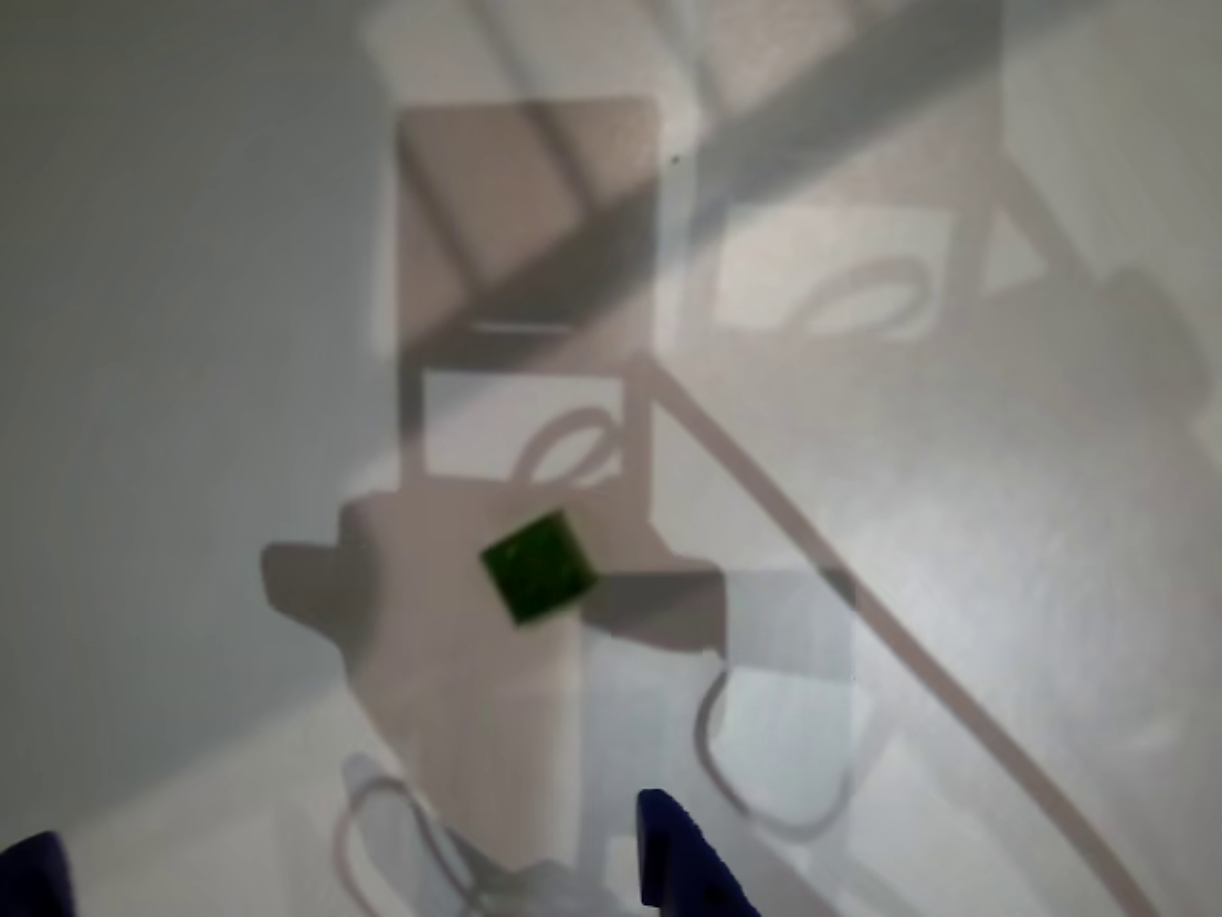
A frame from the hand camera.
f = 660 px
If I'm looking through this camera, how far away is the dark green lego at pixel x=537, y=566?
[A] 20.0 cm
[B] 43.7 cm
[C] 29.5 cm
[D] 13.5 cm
[D]

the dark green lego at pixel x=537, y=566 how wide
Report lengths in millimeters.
20 mm.

